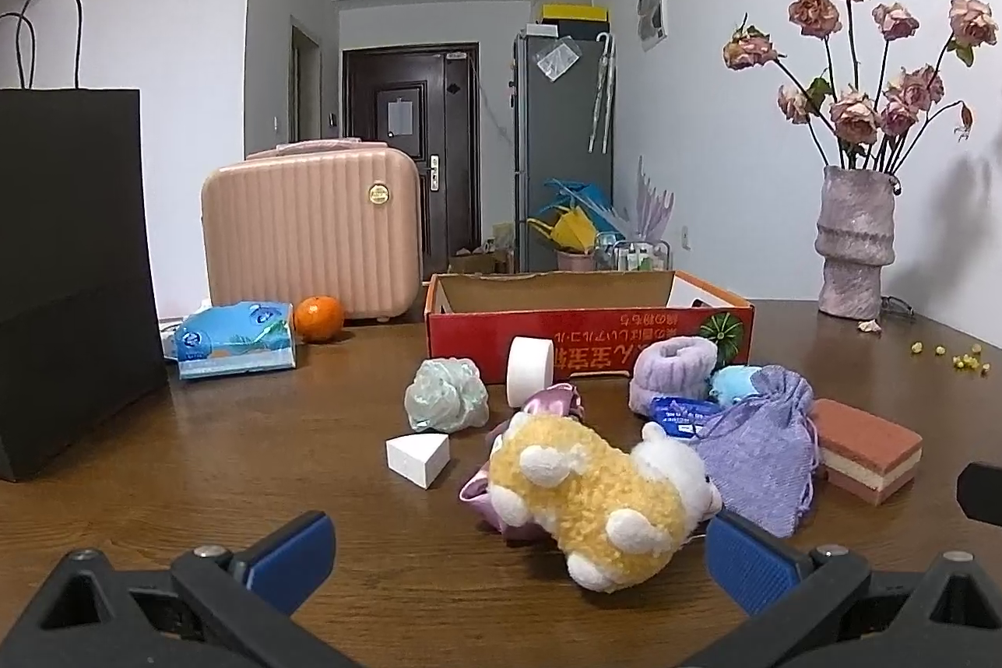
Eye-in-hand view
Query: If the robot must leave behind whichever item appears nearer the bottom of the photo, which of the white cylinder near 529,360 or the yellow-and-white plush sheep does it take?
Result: the white cylinder
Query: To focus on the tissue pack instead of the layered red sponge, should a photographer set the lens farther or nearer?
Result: farther
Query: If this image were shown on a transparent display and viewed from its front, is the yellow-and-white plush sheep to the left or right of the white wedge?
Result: right
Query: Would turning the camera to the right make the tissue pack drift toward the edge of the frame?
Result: yes
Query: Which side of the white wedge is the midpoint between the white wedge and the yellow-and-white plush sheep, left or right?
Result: right
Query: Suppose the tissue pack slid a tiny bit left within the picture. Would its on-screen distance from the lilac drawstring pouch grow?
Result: yes
